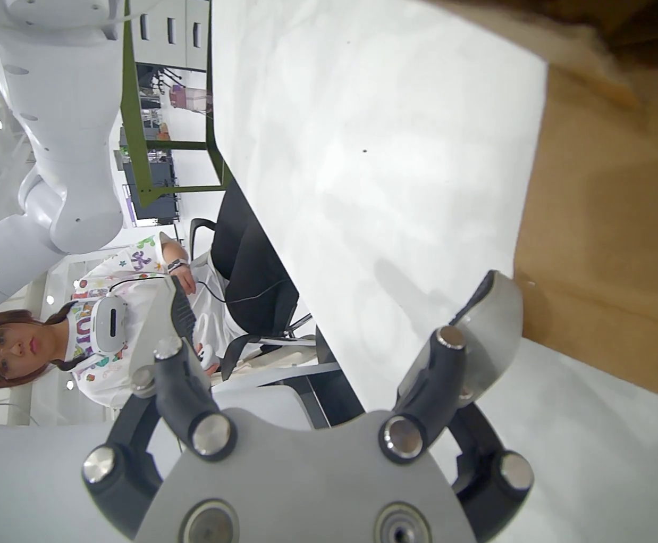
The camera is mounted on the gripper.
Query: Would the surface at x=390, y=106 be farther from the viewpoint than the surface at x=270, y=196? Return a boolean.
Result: False
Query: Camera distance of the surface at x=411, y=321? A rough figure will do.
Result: About 169 millimeters
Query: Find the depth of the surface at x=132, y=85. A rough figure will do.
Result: About 606 millimeters
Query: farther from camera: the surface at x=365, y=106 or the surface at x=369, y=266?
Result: The surface at x=369, y=266
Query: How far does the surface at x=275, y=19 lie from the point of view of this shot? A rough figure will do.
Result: About 208 millimeters
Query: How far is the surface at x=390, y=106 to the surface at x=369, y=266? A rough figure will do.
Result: About 105 millimeters
